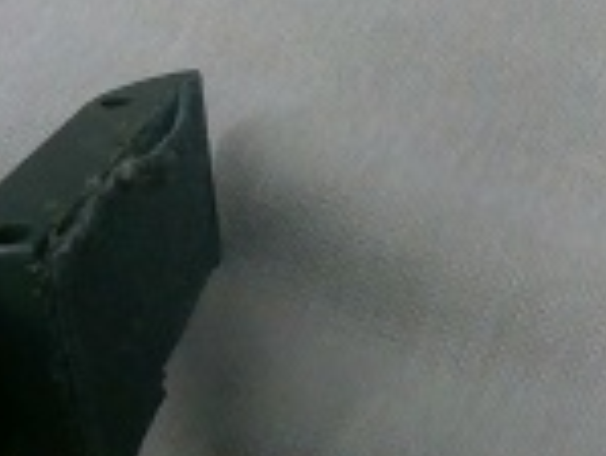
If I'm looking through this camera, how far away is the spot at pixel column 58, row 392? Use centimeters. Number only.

7.4

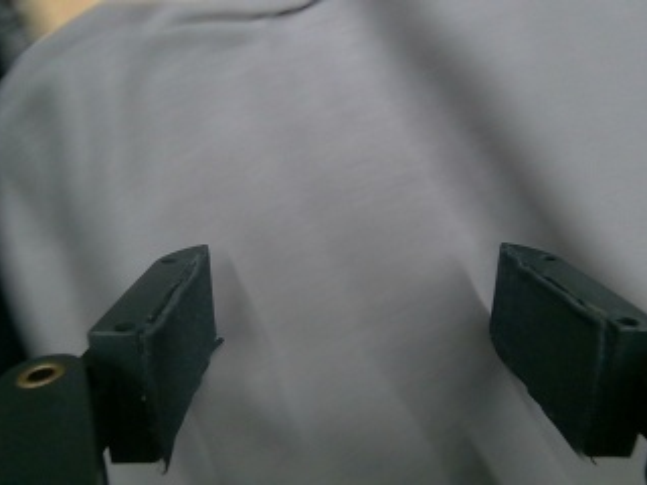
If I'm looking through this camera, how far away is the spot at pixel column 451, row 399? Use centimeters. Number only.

14.9

